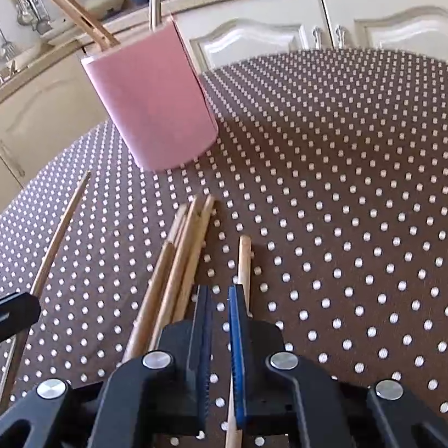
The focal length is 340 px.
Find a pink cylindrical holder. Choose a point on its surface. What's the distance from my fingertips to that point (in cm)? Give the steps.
Where the fingertips would meet: pixel (223, 303), depth ≈ 12.9 cm
Pink cylindrical holder: pixel (146, 83), depth ≈ 23.0 cm
Forward = object depth - fingertip depth = 23.0 - 12.9 = 10.1 cm
Right of the fingertips ≈ -5.5 cm
Down from the fingertips ≈ -12.8 cm
Total distance = √(forward² + right² + down²) = √(10.1² + (-5.5)² + (-12.8)²) = 17.2 cm
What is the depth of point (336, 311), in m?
0.143
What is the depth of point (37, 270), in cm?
24.0
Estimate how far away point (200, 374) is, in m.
0.077
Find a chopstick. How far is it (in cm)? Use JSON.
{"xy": [234, 437], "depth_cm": 11.4}
